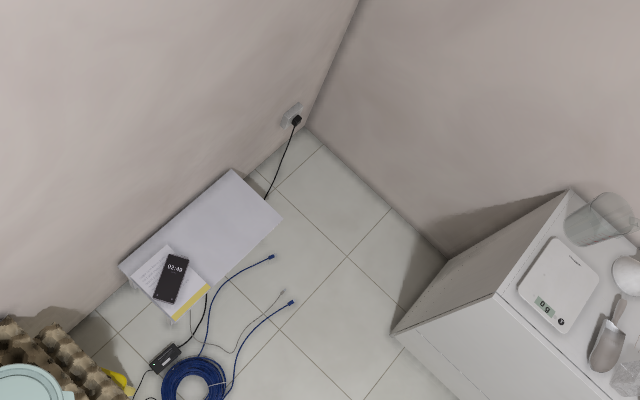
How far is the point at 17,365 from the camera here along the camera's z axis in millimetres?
1186

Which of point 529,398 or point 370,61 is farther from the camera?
point 370,61

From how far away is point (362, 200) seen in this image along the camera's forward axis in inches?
92.76

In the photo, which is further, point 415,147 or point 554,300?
point 415,147

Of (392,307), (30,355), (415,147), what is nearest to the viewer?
(30,355)

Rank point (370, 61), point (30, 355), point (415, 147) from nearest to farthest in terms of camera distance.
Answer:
1. point (30, 355)
2. point (370, 61)
3. point (415, 147)

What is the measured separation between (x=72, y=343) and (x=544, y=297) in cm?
122.2

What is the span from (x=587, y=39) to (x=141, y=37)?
1.003 m

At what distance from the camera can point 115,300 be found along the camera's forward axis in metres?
1.971

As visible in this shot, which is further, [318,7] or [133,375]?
[133,375]

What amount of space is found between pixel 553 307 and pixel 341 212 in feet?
3.391

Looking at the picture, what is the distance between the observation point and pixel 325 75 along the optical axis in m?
2.064

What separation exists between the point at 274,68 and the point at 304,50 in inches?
5.69

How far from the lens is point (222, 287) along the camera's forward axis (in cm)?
207.9

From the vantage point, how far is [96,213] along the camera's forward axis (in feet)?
4.326

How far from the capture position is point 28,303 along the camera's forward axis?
140.4 cm

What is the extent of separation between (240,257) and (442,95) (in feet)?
2.734

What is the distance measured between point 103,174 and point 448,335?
1.153 m

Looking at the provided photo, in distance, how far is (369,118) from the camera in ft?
6.787

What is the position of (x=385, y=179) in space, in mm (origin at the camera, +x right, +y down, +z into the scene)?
(268, -84, 2269)

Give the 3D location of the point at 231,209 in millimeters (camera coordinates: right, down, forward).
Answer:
(-301, 32, 1883)

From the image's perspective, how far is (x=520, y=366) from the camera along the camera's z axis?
1.582 m

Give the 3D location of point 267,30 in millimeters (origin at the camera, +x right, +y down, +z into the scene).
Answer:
(-124, -402, 1313)
